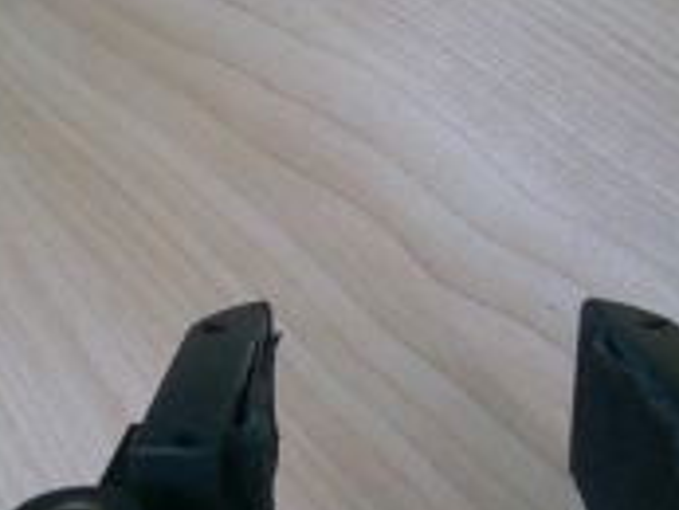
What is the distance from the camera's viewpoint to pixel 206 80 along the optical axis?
22.0 cm

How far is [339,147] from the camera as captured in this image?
203 millimetres

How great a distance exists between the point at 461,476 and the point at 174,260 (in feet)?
0.271

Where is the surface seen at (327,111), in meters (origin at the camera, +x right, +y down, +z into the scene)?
(-0.003, -0.034, 0.208)

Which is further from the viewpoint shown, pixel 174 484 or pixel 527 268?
pixel 527 268

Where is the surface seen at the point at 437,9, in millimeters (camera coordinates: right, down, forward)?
(24, -60, 214)

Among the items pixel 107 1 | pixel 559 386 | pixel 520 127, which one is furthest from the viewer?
pixel 107 1

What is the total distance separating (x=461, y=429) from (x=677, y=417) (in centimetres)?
9.6

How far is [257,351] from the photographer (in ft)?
0.309

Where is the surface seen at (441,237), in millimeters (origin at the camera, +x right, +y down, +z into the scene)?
(22, -4, 187)

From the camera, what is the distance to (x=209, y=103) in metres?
0.216

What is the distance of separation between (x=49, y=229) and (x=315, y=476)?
9.3 cm

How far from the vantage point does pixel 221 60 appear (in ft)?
0.727

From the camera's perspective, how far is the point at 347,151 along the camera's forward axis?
0.661ft

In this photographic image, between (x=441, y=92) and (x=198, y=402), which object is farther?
(x=441, y=92)

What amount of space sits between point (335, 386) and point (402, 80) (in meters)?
0.077

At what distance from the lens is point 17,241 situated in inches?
8.31

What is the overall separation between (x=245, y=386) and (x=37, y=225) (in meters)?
0.143

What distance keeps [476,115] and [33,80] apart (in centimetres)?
12.0

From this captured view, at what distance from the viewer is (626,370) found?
85 millimetres

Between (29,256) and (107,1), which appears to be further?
(107,1)

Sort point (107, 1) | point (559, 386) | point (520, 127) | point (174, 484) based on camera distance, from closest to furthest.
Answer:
point (174, 484) < point (559, 386) < point (520, 127) < point (107, 1)

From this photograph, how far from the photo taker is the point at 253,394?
0.086m
